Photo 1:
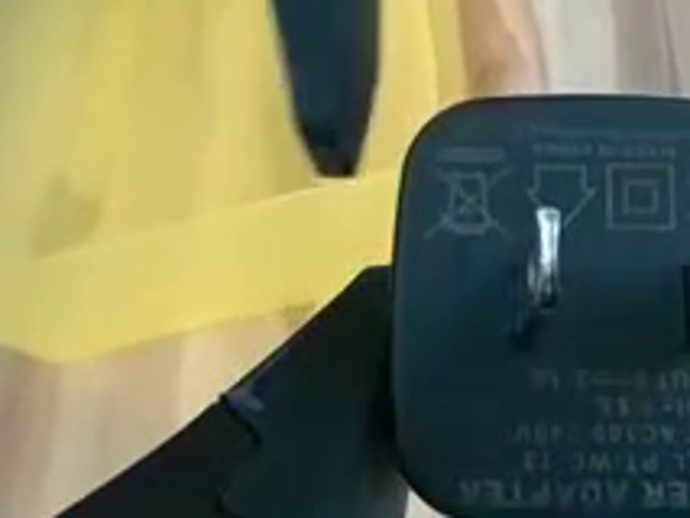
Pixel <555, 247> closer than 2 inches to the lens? No
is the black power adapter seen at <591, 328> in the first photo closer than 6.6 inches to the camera Yes
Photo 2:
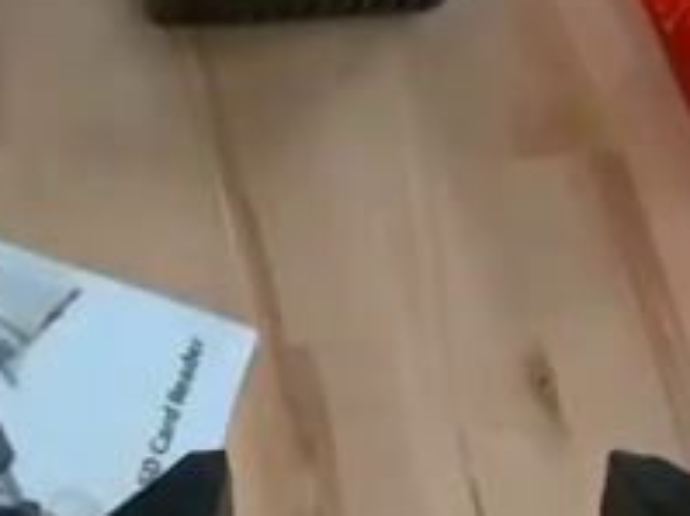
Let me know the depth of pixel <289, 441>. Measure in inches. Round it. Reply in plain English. Maybe 11 inches.
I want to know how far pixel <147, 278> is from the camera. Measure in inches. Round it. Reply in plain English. Roughly 11 inches.
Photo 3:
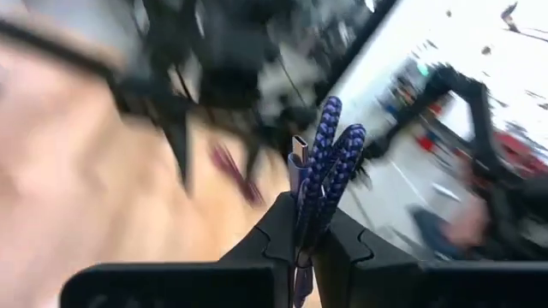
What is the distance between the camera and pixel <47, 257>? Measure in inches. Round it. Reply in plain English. 12 inches or so.
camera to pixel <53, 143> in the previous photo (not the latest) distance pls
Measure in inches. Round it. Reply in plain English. Roughly 12 inches.
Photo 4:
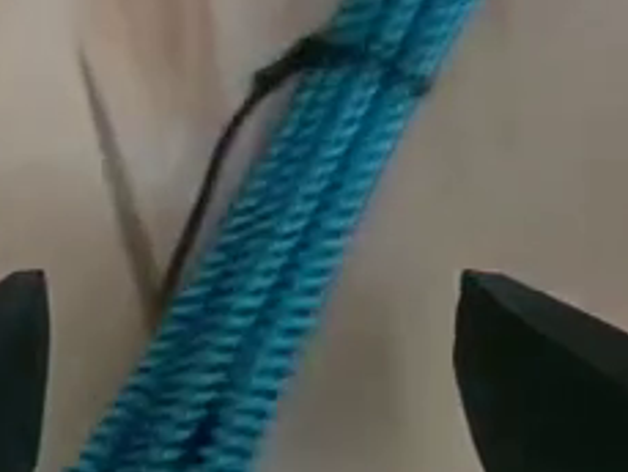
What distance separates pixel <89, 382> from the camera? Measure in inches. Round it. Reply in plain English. Pixel <89, 382> sits about 5 inches away.
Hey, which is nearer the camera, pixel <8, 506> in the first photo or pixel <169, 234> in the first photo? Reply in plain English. Pixel <169, 234> in the first photo, I think.
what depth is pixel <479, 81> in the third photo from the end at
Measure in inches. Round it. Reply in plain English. It's roughly 13 inches from the lens.
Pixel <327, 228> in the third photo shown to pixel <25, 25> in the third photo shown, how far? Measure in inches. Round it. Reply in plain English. 34 inches
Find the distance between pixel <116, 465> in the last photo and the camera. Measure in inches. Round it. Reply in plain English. About 4 inches from the camera.
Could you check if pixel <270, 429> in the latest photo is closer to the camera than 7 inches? Yes
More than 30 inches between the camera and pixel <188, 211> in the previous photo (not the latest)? No
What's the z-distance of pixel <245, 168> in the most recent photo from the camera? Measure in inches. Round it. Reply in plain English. Close to 5 inches.
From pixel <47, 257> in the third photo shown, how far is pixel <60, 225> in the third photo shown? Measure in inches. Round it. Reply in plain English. It comes to 2 inches.
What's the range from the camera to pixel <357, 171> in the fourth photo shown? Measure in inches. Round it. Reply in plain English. Depth: 4 inches.
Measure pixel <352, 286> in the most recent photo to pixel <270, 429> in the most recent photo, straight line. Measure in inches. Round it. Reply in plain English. ~1 inch
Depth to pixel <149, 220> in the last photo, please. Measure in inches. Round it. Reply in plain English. That's 5 inches.
